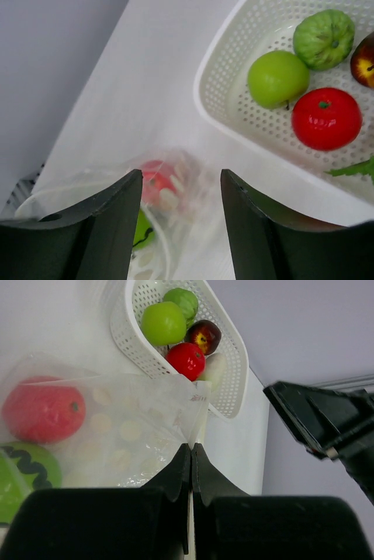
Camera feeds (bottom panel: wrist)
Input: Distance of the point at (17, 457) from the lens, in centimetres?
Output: Close to 25.2 centimetres.
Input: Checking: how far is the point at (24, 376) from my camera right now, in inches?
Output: Its depth is about 10.9 inches.
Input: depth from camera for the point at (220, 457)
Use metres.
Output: That's 0.607 metres.
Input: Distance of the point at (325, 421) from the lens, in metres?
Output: The point at (325, 421) sits about 0.223 metres away.
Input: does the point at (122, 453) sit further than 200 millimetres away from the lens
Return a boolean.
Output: True
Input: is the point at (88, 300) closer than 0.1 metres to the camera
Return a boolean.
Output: False
